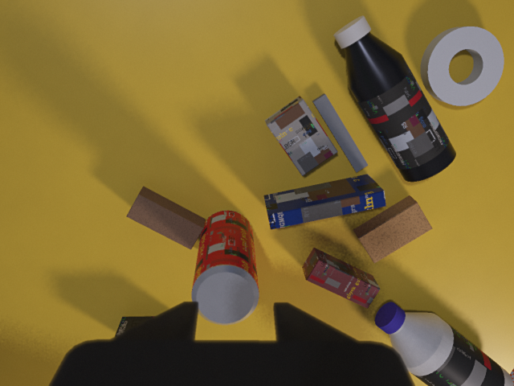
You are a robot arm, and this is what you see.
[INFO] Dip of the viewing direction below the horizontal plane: 72°
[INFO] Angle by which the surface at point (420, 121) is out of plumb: 74°
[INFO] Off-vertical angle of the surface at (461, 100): 90°
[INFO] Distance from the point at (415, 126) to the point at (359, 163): 7.3 cm
